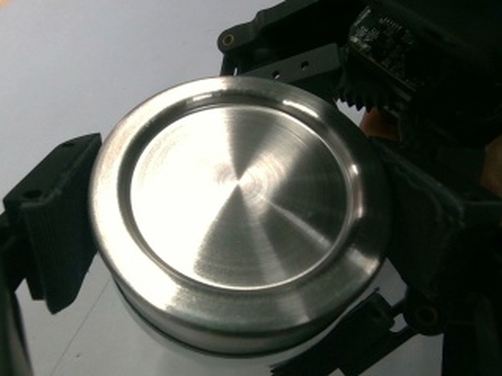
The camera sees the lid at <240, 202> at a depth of 7.8 cm.
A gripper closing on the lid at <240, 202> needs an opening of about 6.7 cm.
